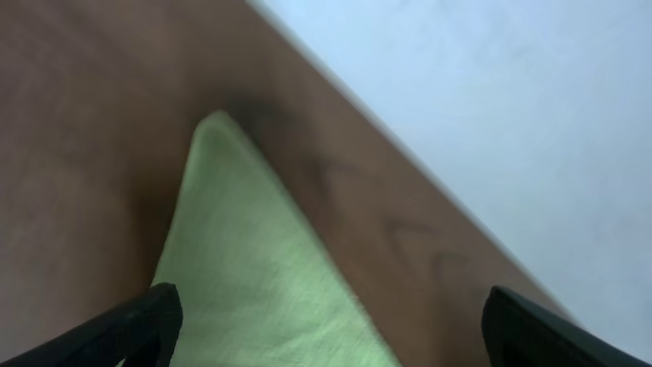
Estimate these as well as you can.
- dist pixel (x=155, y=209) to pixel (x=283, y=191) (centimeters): 10.1
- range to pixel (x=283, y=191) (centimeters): 28.1
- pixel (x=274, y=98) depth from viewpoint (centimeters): 29.2
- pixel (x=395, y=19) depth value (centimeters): 31.5
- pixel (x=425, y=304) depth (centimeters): 37.9
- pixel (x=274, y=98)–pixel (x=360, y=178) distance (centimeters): 12.0
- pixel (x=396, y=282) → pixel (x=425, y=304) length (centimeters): 5.6
